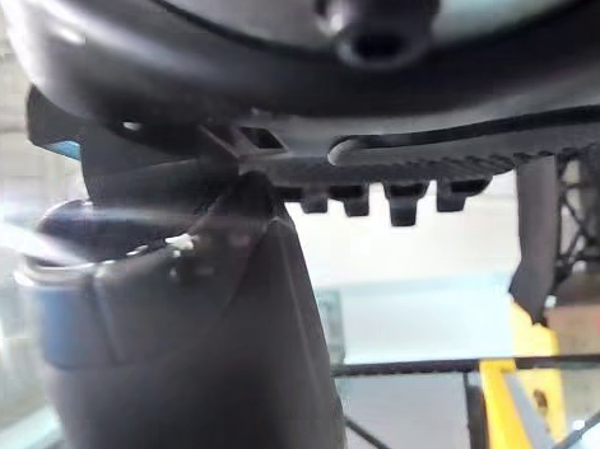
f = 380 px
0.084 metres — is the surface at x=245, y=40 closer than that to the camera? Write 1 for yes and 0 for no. 1
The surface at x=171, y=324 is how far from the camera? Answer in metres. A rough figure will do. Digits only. 0.06
